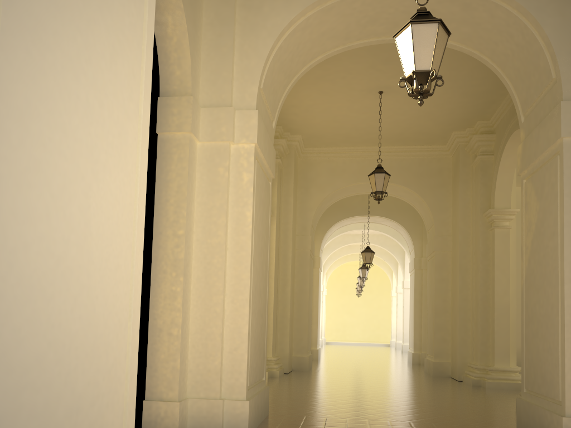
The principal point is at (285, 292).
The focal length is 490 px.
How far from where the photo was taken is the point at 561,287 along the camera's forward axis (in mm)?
5555

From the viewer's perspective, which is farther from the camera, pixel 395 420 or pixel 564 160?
pixel 395 420

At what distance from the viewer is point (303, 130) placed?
1318 cm

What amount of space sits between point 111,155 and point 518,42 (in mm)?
5967

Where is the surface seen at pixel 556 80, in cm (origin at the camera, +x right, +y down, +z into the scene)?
(323, -252, 582)

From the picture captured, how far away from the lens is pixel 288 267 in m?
13.5

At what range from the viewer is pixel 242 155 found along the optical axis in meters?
6.08

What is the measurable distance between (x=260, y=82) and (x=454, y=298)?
30.2 feet

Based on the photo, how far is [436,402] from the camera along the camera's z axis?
893cm

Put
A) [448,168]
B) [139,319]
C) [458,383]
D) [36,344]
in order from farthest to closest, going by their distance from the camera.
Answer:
1. [448,168]
2. [458,383]
3. [139,319]
4. [36,344]

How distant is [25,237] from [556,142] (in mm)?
5920

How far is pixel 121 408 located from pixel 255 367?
12.5 ft

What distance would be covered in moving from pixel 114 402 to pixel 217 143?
13.8 feet

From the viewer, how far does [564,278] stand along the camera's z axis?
5502mm

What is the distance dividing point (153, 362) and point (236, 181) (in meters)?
2.41

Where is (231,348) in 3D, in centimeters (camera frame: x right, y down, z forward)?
(-65, 69, 593)

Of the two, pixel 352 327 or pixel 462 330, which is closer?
pixel 462 330

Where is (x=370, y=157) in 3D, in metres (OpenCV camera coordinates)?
(2.51, -3.96, 14.43)

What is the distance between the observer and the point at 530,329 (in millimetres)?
6506

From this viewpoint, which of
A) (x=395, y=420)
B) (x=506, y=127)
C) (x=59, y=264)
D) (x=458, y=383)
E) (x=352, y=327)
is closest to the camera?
(x=59, y=264)

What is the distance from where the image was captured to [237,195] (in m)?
6.06

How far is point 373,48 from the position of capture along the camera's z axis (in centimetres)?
923

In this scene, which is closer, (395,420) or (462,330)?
(395,420)
